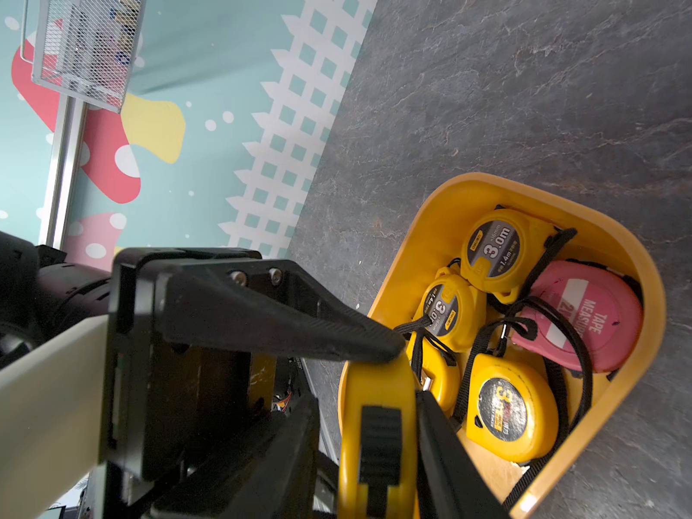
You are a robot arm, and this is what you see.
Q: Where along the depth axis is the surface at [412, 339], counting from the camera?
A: ~277 millimeters.
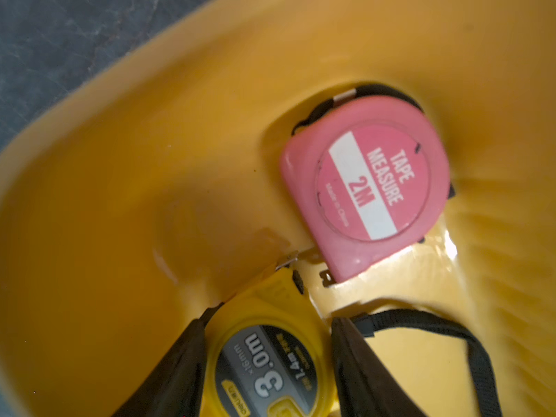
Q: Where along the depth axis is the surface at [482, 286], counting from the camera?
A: ~113 millimeters.
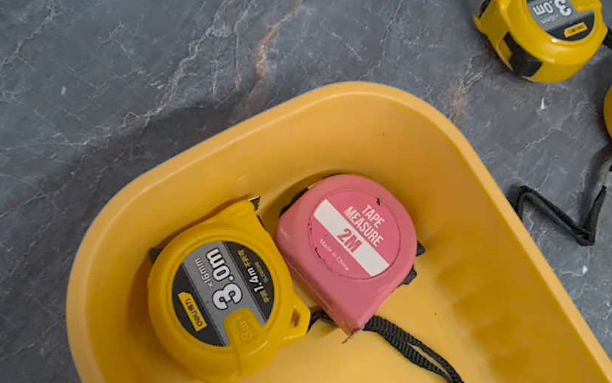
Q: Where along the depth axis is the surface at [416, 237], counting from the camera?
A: ~230 millimeters.
